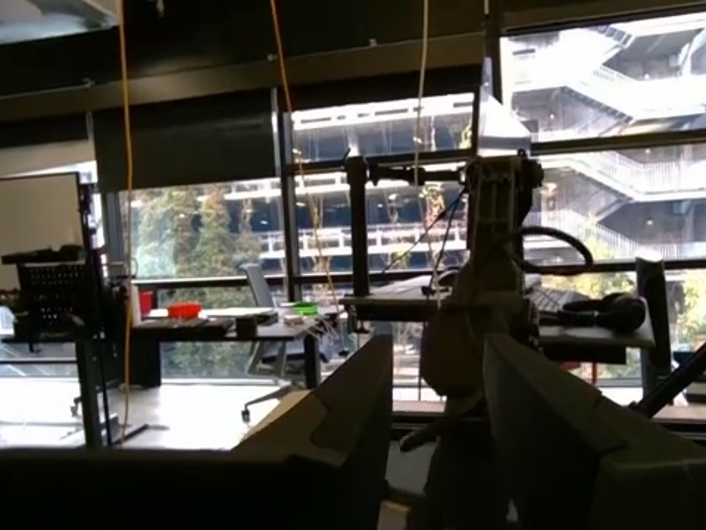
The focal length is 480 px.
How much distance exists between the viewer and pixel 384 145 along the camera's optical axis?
10.692 feet

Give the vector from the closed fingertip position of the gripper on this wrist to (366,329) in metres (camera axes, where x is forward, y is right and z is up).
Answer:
(1.292, 0.024, -0.168)

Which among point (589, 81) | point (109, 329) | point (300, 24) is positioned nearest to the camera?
point (109, 329)

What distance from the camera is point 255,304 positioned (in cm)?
320.4

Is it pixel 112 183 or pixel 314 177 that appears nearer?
pixel 314 177

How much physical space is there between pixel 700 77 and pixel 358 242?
286.3 cm

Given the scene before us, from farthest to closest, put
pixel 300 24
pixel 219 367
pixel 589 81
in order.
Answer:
pixel 219 367 > pixel 300 24 > pixel 589 81

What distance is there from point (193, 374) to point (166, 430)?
0.74m

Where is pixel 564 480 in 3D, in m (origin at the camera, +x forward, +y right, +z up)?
(0.064, 0.030, -0.031)

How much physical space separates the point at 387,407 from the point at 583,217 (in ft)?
11.15

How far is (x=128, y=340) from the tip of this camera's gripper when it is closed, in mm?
2428

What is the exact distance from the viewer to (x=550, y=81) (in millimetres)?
3057

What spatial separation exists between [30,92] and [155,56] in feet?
3.27

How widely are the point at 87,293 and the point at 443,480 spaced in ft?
7.53

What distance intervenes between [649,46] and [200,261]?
338.8 cm

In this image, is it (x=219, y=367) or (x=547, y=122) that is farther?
(x=219, y=367)

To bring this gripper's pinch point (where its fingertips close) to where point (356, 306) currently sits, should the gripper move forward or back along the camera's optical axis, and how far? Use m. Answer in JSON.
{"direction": "forward", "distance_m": 1.242}

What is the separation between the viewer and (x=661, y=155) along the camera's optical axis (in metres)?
2.94

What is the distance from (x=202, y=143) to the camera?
353.5cm

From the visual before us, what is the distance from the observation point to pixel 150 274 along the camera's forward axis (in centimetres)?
369.2

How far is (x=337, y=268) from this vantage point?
3429 millimetres

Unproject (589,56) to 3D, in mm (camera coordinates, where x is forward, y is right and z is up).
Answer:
(2983, 1541, 1360)

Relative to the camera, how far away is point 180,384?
3687mm

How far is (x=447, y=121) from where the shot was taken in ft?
10.45

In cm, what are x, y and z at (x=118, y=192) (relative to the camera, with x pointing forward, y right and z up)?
(368.8, -173.7, 54.1)

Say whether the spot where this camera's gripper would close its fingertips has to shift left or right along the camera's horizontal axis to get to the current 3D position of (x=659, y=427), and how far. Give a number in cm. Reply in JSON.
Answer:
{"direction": "right", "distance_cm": 2.3}
